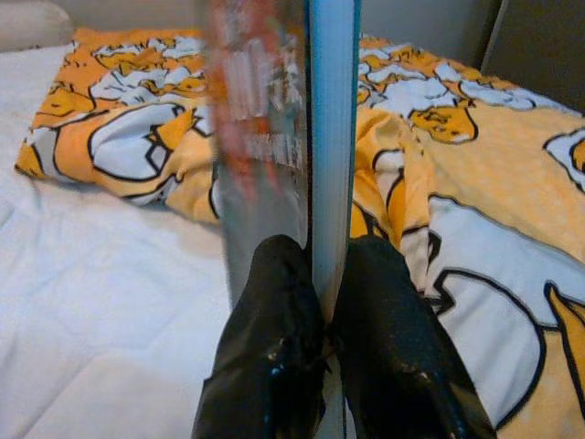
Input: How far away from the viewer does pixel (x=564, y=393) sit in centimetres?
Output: 24.4
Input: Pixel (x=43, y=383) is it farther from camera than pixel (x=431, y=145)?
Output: No
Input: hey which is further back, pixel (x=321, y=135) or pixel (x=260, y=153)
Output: pixel (x=260, y=153)
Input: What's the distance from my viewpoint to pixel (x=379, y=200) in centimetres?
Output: 35.6
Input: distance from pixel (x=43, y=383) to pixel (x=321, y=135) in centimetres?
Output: 30.6
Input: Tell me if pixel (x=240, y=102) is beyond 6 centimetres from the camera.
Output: Yes
